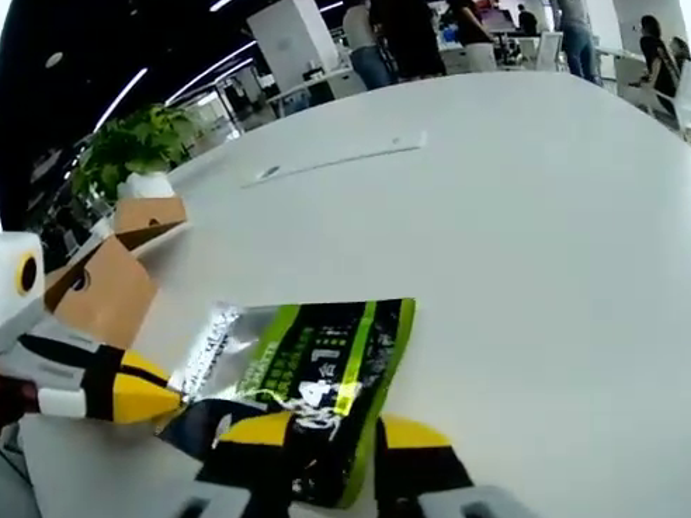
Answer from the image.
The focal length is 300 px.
(1) Between the pouch at column 306, row 367 and the potted plant at column 145, row 142, which is at greater depth? Use a full sentence.
Solution: Seen from the camera, of the pouch at column 306, row 367 and the potted plant at column 145, row 142 the further one is the potted plant.
(2) Need to know if the point at column 198, row 354 is further from the camera than the shoe box at column 103, row 289. Yes or no?
Solution: no
(3) How much more distant than the point at column 434, row 281 is the point at column 145, row 251 (cm)? Use a full sentence.
Solution: The point at column 145, row 251 is more remote from the camera than the point at column 434, row 281 by 27.5 centimeters.
(4) How far do you reckon the point at column 294, row 68 is from the pouch at column 306, row 367 (cm)? Use a full sentence.
Solution: The estimated distance from the pouch at column 306, row 367 to the point at column 294, row 68 is 583.6 centimeters.
(5) Under 200 centimeters from the camera, the point at column 96, row 216? Yes or no?
Solution: no
(6) What is the distance between the camera and the point at column 226, row 166 (cm)? Use a full sentence.
Solution: From the lens, the point at column 226, row 166 is about 68.7 centimeters away.
(7) Give me the range from the camera to the point at column 294, row 68. [cm] Use a full sentence.
Solution: The scene depth at the point at column 294, row 68 is 462.5 centimeters.
